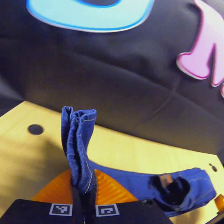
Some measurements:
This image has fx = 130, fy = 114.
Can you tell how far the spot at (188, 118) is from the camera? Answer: The depth of the spot at (188, 118) is 399 mm.
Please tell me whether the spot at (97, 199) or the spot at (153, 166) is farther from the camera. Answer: Of the spot at (97, 199) and the spot at (153, 166), the one farther from the camera is the spot at (153, 166).
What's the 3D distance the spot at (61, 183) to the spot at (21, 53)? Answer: Taking depth into account, the spot at (61, 183) and the spot at (21, 53) are 370 mm apart.
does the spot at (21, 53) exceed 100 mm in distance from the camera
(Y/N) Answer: Y
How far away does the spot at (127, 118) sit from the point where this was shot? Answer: The distance from the camera to the spot at (127, 118) is 424 mm.
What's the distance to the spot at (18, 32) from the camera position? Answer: Relative to the camera, the spot at (18, 32) sits at a depth of 218 mm.
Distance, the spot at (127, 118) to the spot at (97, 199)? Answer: The spot at (127, 118) and the spot at (97, 199) are 352 mm apart.
